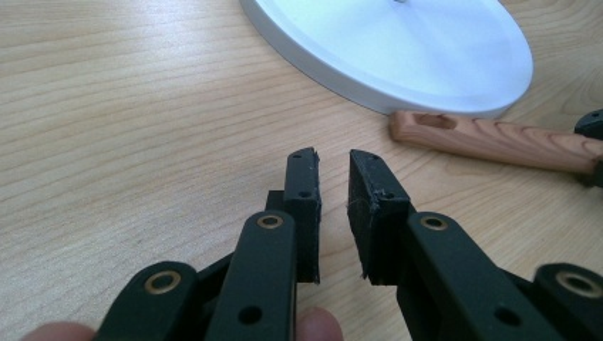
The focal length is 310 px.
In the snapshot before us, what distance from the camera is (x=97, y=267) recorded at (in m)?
0.089

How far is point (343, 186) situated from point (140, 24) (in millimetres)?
120

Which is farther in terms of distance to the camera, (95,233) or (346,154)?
(346,154)

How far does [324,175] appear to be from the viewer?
0.417 ft

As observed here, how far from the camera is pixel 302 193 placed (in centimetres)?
7.7

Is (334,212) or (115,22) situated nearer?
(334,212)

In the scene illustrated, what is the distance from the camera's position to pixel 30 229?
90mm

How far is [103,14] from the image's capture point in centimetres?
14.1

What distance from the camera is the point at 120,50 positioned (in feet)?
0.436

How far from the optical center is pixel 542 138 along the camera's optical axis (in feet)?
0.489

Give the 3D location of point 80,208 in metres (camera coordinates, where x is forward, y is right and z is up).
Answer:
(0.096, -0.069, -0.012)

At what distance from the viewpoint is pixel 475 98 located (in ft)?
0.548

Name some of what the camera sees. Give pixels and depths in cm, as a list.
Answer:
- handle [498,139]: 14.5 cm

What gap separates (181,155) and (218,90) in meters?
0.037

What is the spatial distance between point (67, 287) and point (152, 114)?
2.59 inches

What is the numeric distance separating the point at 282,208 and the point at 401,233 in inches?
1.20

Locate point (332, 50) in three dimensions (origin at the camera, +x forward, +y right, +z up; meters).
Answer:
(0.155, 0.015, 0.060)

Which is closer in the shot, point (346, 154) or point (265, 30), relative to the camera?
point (346, 154)
